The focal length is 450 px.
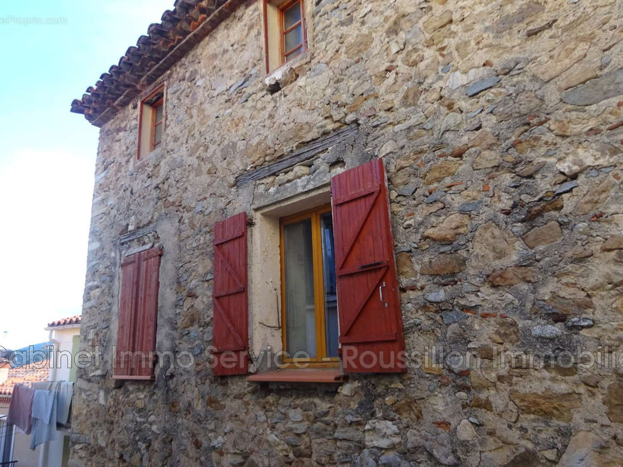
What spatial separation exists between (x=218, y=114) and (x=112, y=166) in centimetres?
222

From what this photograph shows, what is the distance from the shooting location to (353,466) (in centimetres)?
283

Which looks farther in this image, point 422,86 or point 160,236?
point 160,236

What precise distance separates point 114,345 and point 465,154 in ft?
14.4

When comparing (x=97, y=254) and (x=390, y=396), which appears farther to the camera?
(x=97, y=254)

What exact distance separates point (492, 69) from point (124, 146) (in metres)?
4.78

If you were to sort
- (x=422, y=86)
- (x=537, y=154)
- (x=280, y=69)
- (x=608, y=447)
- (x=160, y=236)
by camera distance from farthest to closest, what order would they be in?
1. (x=160, y=236)
2. (x=280, y=69)
3. (x=422, y=86)
4. (x=537, y=154)
5. (x=608, y=447)

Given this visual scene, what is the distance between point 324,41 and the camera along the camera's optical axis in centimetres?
373

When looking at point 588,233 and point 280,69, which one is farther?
point 280,69

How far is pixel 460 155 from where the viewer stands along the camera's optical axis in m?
2.76

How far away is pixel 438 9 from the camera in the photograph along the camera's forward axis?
3.08 meters

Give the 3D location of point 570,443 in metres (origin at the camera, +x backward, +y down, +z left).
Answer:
(-2.10, 0.98, -1.20)

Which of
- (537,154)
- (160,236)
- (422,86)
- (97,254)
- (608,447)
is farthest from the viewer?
(97,254)

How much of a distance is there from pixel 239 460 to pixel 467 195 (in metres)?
2.61

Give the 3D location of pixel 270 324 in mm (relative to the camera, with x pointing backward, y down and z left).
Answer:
(-3712, 740, 333)

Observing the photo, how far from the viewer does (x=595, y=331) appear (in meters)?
2.13

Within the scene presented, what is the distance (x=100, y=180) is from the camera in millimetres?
6212

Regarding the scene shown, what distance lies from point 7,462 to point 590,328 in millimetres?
15610

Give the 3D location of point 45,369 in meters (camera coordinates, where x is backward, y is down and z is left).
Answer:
(-14.64, 4.36, 8.50)

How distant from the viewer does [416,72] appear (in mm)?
3096

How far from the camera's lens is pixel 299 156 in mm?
3690

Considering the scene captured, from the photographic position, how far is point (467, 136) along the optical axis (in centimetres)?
276

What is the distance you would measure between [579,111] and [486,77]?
0.59 m
